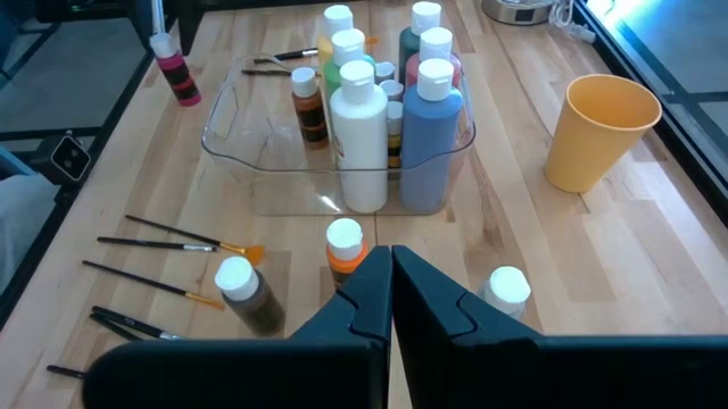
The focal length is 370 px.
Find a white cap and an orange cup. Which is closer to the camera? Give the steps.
White cap: pixel (236, 277), depth: about 26.1 cm
Orange cup: pixel (612, 108), depth: about 37.3 cm
Comparison: 26.1 < 37.3
Answer: white cap
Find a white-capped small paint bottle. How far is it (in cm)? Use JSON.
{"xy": [504, 291], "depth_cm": 24.3}
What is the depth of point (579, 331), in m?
0.321
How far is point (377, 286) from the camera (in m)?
0.077
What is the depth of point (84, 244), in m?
0.403
